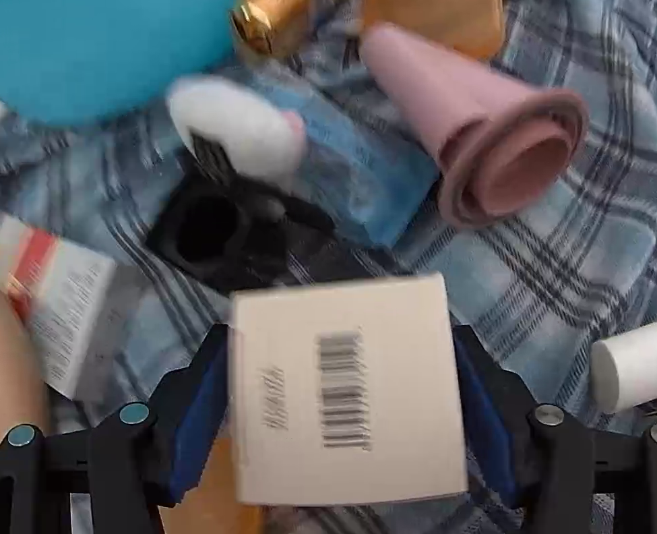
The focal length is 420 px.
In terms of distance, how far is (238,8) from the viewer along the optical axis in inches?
4.78

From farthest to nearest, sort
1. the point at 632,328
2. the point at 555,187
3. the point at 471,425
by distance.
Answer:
1. the point at 555,187
2. the point at 632,328
3. the point at 471,425

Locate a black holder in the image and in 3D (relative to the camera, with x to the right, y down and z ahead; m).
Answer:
(220, 227), at (-0.031, -0.011, 0.117)

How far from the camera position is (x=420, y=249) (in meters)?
0.139

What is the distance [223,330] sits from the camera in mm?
105

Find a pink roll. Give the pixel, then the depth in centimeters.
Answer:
(484, 133), 9.5 centimeters

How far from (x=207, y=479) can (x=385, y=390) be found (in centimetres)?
7.1

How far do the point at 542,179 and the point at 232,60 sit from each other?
5.60 inches

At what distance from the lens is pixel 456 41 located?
0.147 meters

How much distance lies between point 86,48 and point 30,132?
12.0 cm

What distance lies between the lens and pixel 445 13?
0.144 m

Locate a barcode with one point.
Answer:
(346, 385)

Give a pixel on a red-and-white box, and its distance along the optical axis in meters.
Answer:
(58,295), 0.133 meters

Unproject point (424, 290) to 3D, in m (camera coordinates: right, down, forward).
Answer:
(0.021, 0.006, 0.092)

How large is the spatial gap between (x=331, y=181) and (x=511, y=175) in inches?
2.20

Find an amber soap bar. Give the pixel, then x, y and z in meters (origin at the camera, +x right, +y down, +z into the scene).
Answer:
[436,5], at (0.045, -0.108, 0.143)

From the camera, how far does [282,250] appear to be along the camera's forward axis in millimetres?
143

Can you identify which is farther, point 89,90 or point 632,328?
point 89,90

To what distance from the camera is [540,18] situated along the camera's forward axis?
151 millimetres

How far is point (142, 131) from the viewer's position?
0.187 m

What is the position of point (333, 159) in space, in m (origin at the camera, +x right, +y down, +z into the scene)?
(0.001, -0.033, 0.126)
